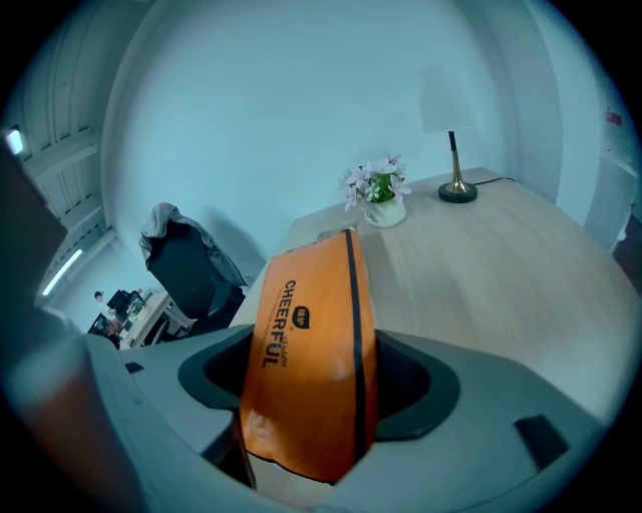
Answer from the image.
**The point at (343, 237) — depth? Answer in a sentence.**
Measured from the camera, the point at (343, 237) is 12.1 centimeters away.

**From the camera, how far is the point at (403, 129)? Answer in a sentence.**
Seen from the camera, the point at (403, 129) lies at a depth of 46.8 centimeters.

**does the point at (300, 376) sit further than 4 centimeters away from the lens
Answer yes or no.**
Yes.

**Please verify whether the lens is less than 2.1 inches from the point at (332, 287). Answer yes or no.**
No.

